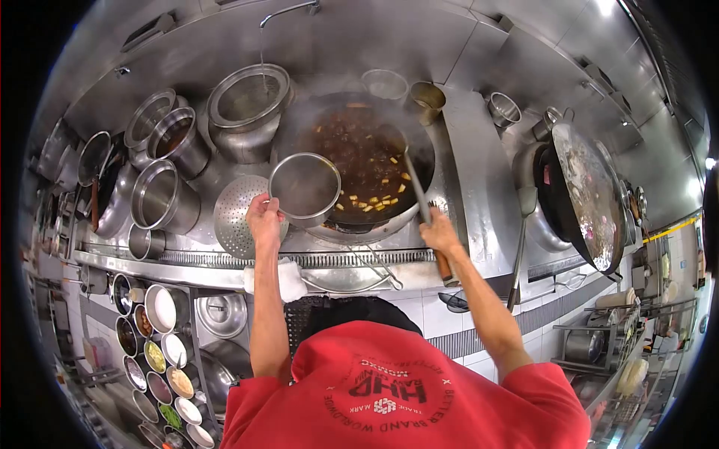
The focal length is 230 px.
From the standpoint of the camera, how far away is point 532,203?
0.77m

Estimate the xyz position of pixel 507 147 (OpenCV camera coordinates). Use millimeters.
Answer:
(717, -379, 1008)

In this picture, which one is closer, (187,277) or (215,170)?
(187,277)

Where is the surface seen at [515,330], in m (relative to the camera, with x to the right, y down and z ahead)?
(0.260, 0.200, 0.318)

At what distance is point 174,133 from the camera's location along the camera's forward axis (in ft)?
1.95

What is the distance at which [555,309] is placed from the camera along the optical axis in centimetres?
154.7

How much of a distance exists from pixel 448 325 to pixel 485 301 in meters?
1.24

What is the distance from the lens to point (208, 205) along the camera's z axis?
2.335 ft

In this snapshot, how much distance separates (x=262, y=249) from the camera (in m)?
0.38

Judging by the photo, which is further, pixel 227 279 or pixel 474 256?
pixel 474 256

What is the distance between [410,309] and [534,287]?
841 millimetres

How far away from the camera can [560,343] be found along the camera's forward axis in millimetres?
1422

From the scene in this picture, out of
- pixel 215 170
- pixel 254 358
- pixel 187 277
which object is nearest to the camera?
pixel 254 358

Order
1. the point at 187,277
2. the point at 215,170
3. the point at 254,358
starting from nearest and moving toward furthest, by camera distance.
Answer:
the point at 254,358 → the point at 187,277 → the point at 215,170

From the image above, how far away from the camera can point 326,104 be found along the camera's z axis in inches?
27.46

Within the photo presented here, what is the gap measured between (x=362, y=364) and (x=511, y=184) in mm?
895

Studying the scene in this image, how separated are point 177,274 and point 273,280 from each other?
1.601ft

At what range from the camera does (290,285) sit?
1.821ft

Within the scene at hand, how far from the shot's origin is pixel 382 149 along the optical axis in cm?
69.1

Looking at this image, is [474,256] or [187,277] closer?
[187,277]

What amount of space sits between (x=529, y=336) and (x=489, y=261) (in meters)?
1.47

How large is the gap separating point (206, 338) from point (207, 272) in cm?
77.7

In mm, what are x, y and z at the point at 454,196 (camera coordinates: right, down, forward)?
(315, -89, 817)
